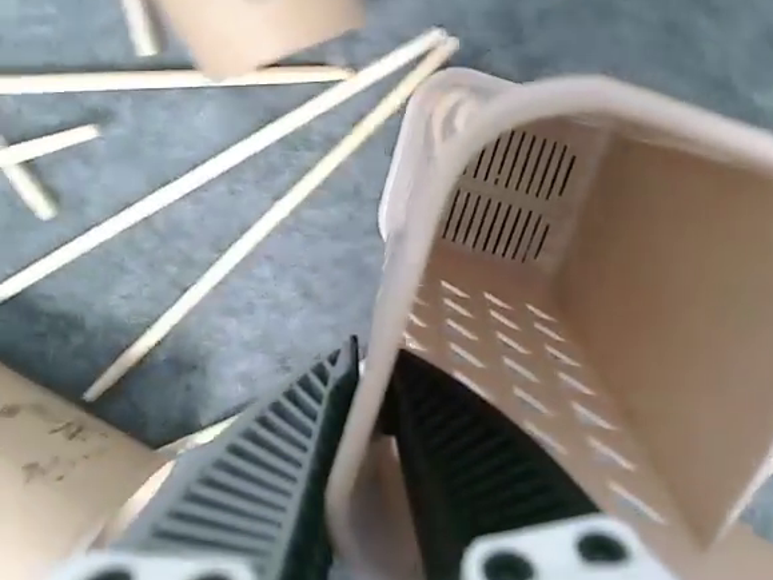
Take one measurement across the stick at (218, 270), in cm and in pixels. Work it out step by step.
Physical size ≈ 20.4 cm
Endpoints: (86, 400), (455, 40)
Apparent size = √((455 - 86)² + (400 - 40)²) = 516 px
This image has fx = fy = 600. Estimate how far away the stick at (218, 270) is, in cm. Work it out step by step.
Depth = focal length · physical size / apparent size = 600 · 20.4 / 516 = 23.7 cm
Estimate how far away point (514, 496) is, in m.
0.08
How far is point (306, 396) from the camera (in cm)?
11.0
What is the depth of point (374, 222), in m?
0.23
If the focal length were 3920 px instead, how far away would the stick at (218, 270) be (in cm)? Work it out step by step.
Depth = focal length · physical size / apparent size = 3920 · 20.4 / 516 = 155.0 cm
